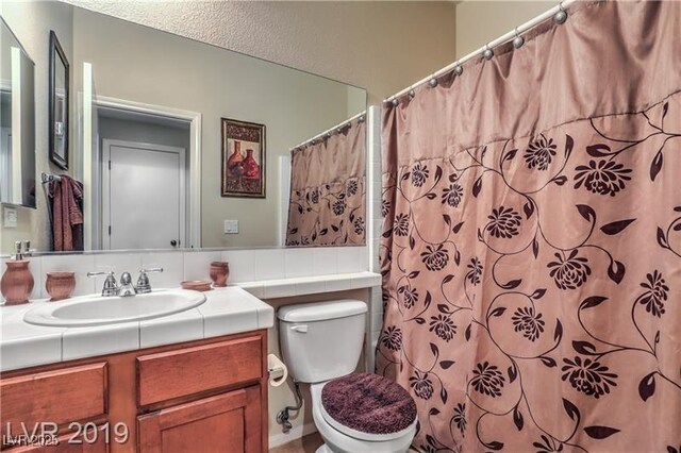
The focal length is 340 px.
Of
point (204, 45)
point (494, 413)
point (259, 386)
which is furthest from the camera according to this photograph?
point (204, 45)

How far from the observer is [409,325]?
170cm

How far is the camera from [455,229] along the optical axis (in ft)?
4.92

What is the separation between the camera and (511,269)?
1.27 metres

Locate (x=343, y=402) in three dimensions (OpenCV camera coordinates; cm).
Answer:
(1, 68, 130)

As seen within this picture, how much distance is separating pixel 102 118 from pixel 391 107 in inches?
54.4

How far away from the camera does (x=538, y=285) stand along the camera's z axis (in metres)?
1.18

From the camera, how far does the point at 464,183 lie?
1466mm

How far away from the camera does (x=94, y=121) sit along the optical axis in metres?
1.33

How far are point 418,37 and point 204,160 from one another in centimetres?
163

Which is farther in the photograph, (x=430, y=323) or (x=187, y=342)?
(x=430, y=323)

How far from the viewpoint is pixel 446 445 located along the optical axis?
1508 mm

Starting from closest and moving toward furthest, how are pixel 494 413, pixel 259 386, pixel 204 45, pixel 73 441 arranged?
pixel 73 441 → pixel 259 386 → pixel 494 413 → pixel 204 45

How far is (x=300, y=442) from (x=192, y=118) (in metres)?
1.67

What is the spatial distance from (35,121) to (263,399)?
1.27 metres

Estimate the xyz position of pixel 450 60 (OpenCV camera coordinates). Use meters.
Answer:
(0.78, -1.18, 2.38)

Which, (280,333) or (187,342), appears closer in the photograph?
(187,342)

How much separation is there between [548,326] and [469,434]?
1.89 ft

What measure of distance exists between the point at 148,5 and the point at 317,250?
1346 mm

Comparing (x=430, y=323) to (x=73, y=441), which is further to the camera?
(x=430, y=323)

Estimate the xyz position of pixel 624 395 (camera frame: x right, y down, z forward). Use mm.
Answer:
(833, 495, 986)

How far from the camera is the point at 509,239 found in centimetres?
128

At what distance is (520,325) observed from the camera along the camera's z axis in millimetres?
1235
